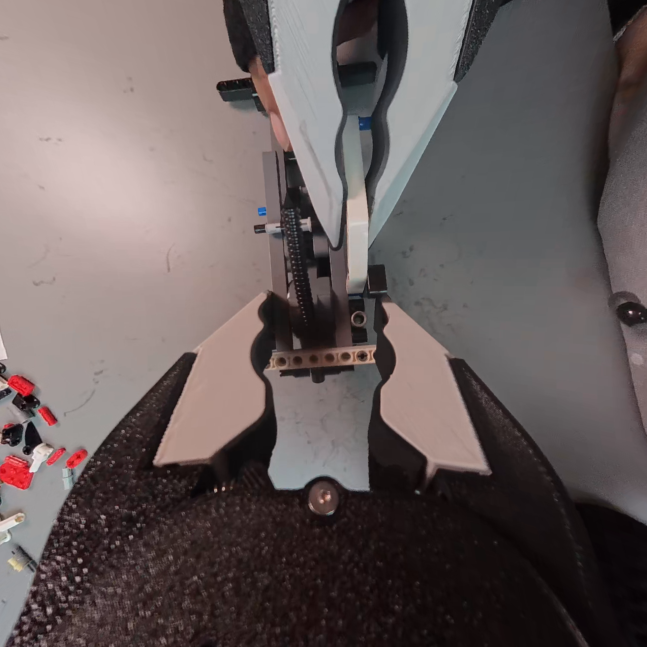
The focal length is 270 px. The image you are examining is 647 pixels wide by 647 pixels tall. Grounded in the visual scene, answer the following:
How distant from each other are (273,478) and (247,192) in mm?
208

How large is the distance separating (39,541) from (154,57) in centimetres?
37.0

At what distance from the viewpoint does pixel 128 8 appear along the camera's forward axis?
0.186 metres

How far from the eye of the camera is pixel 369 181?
4.36 inches

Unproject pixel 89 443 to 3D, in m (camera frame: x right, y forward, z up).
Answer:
(-0.178, 0.206, -0.091)

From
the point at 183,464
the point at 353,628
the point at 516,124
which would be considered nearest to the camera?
the point at 353,628

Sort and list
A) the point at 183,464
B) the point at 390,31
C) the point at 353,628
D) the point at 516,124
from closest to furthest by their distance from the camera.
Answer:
the point at 353,628
the point at 183,464
the point at 390,31
the point at 516,124

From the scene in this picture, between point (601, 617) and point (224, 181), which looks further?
point (224, 181)

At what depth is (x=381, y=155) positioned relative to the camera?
0.103m

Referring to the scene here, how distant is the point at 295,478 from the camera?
0.201m

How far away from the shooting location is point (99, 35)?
7.41 inches

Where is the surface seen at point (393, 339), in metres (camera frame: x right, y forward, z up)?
(0.026, 0.100, -0.006)

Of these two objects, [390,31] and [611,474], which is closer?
[390,31]

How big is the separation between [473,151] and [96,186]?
26.5 centimetres

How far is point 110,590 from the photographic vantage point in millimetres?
41

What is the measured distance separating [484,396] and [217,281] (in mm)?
177

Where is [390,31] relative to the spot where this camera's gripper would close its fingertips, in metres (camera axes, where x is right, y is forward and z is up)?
(0.024, -0.055, 0.090)

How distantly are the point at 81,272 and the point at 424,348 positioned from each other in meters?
0.241

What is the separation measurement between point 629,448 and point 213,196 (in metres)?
0.341

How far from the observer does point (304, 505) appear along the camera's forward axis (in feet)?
0.167

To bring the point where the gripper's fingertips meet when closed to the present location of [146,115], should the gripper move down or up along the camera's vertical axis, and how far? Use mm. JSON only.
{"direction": "up", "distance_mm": 132}

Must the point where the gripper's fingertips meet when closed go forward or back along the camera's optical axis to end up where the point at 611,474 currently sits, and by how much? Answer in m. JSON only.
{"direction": "forward", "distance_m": 0.038}

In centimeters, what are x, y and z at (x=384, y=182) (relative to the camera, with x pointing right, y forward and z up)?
(2.4, 10.5, 5.5)

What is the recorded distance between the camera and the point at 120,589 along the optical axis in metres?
0.041

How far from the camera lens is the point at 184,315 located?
198mm

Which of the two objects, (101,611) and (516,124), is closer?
(101,611)

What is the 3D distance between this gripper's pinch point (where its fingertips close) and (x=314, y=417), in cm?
9.5
